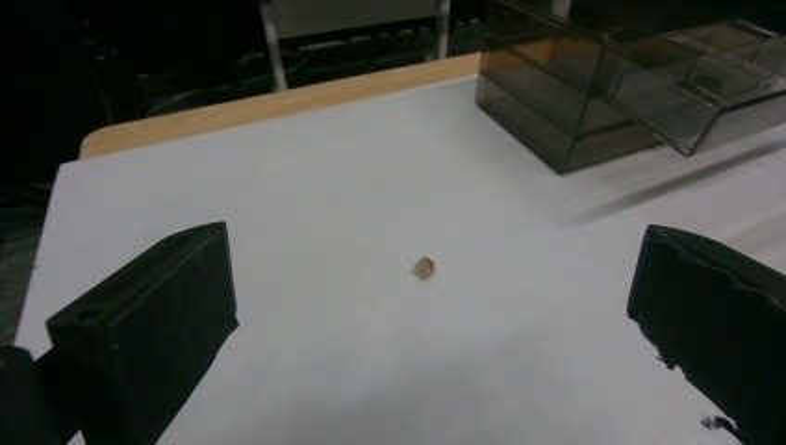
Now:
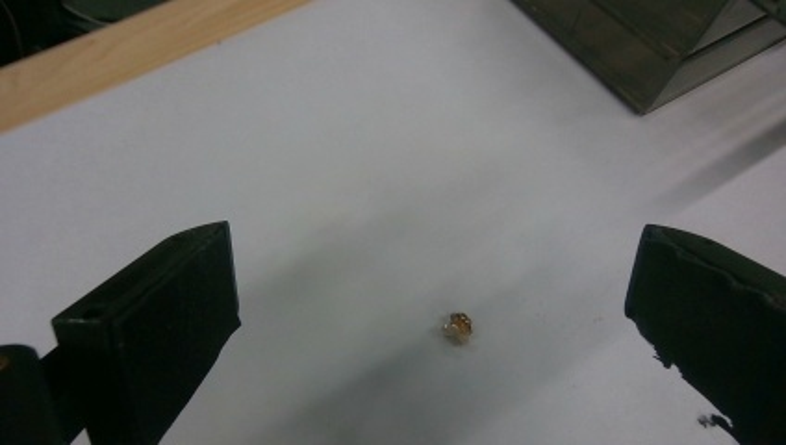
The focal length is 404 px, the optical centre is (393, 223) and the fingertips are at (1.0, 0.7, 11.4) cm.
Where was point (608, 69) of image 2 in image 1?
[545, 151]
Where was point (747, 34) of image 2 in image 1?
[621, 131]
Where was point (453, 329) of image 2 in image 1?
[420, 267]
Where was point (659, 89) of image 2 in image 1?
[568, 157]
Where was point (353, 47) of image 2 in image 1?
[376, 126]
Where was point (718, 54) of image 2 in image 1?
[604, 140]
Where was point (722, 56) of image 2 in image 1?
[608, 144]
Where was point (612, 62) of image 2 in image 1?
[549, 147]
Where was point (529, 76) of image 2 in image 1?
[491, 151]
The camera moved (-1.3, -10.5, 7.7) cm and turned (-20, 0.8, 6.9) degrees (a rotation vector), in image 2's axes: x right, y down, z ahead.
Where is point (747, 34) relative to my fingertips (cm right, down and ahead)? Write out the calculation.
In image 1: (621, 131)
Lens distortion: small
With the camera's turn undone = (621, 131) rotated by (20, -0.8, -6.9) degrees = (628, -69)
Disparity in x = 628 - 747 = -119 px
Pixels from centre = 628 - 393 = 235 px
Depth = (focal length * move right - pixels from centre * move ahead) / disparity = (404 * (-1.3) - 235 * 7.7) / (-119) = (-525.2 - 1809.5) / (-119) = -2334.7 / (-119) = 19.6 cm
Right of the camera ≈ 17.4 cm
Down from the camera ≈ -9.3 cm
Offset = (right, down, depth) - fingertips = (17.4, -9.3, 19.6) - (1.0, 0.7, 11.4) = (16.4, -10.0, 8.2) cm
Would closing now pinch that exact spot? no
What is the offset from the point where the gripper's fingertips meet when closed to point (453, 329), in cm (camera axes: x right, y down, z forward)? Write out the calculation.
In image 1: (420, 267)
Lens distortion: small
With the camera's turn undone = (420, 267) rotated by (20, -0.8, -6.9) degrees = (411, 121)
Disparity in y = 121 - 329 = -208 px
Pixels from centre = 121 - 223 = -102 px
Depth = (focal length * move down - pixels from centre * move ahead) / disparity = (404 * (-10.5) - (-102) * 7.7) / (-208) = (-4242 - (-785.4)) / (-208) = -3456.6 / (-208) = 16.6 cm
Right of the camera = (x - centre x) * depth / focal length = (453 - 393) * 16.6 / 404 = 2.5 cm
Down from the camera = (y - centre y) * depth / focal length = (329 - 223) * 16.6 / 404 = 4.4 cm
Offset = (right, down, depth) - fingertips = (2.5, 4.4, 16.6) - (1.0, 0.7, 11.4) = (1.5, 3.7, 5.2) cm
Would closing now pinch that exact spot? no
